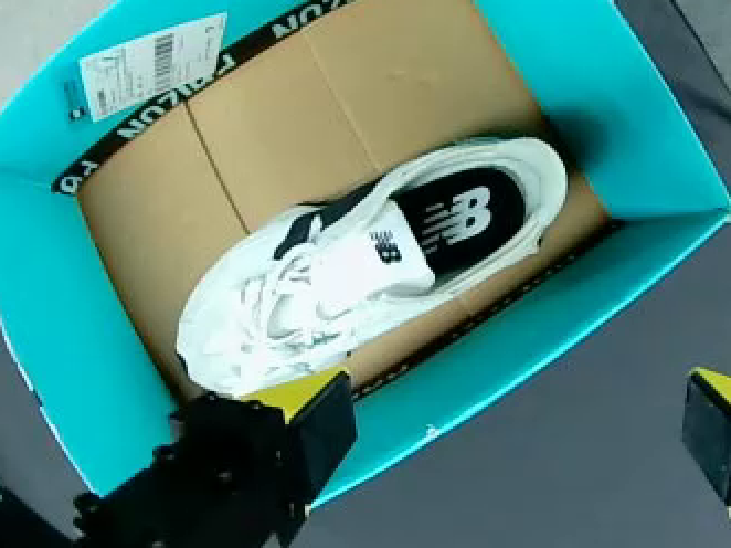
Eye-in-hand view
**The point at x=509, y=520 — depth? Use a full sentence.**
Looking through the camera, the point at x=509, y=520 is about 365 mm away.

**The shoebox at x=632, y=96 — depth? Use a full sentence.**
Looking through the camera, the shoebox at x=632, y=96 is about 215 mm away.

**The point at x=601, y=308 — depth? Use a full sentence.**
Looking through the camera, the point at x=601, y=308 is about 202 mm away.

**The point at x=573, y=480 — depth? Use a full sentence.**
Looking through the camera, the point at x=573, y=480 is about 358 mm away.

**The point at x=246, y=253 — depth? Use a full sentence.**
Looking through the camera, the point at x=246, y=253 is about 316 mm away.

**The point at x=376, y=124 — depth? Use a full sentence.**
Looking through the camera, the point at x=376, y=124 is about 349 mm away.

